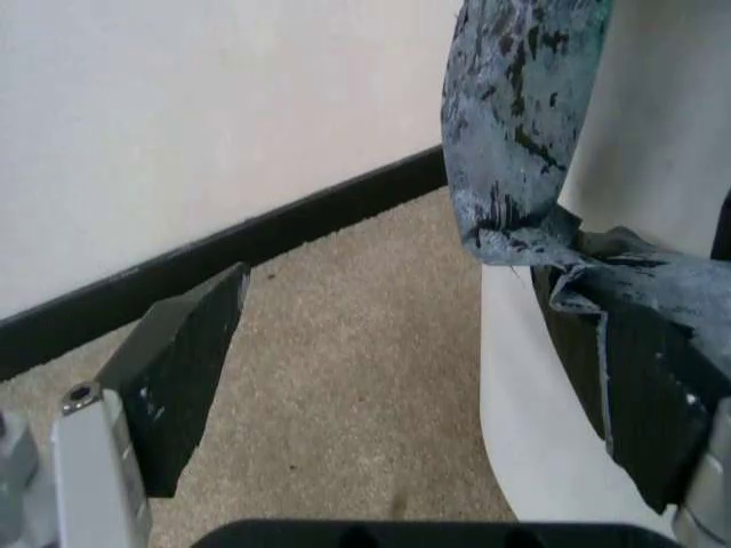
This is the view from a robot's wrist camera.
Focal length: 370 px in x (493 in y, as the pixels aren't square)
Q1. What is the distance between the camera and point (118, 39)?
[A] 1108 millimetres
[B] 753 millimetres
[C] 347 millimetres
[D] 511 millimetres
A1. C

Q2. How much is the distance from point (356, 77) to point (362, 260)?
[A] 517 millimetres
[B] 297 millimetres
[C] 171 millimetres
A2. C

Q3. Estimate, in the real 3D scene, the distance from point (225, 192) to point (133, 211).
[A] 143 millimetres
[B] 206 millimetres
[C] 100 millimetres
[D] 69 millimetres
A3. C

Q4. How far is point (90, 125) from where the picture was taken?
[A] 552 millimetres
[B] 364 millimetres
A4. B

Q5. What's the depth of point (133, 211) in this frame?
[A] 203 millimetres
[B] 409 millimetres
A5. B

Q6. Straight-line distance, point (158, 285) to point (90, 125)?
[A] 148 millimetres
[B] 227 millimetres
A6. A

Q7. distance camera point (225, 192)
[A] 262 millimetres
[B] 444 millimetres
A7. B

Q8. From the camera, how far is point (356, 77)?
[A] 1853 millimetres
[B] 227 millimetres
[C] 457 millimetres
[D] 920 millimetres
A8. C

